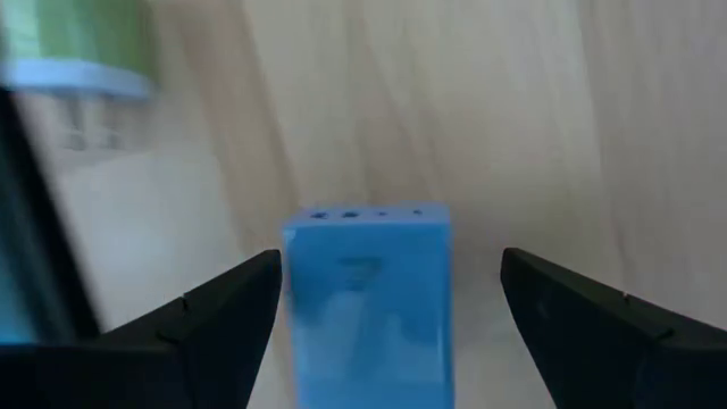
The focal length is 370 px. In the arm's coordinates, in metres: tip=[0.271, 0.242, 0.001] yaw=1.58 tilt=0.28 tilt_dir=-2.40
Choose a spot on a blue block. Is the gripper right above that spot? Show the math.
Blue block: pixel (366, 299)
Where the gripper would land: (397, 264)
Gap right in the picture ≈ -0.007 m
Gap up in the picture ≈ -0.005 m
Picture right, in the arm's axes = (cos(yaw), sin(yaw)) = (cos(1.58), sin(1.58)) = (-0.009, 1.000)
Picture up, in the arm's axes = (-sin(yaw), cos(yaw)) = (-1.000, -0.009)
Move = gap right * picture right + gap up * picture up = -0.007 * (-0.009, 1.000) + (-0.005) * (-1.000, -0.009) = (0.005, -0.007) m
New position = tip + move = (0.271, 0.242) + (0.005, -0.007) = (0.276, 0.235) m
Distance to move = sqrt(0.005^2 + (-0.007)^2) = 0.009 m
Lined up (within 0.02 m)? 0.009 < 0.02, so yes
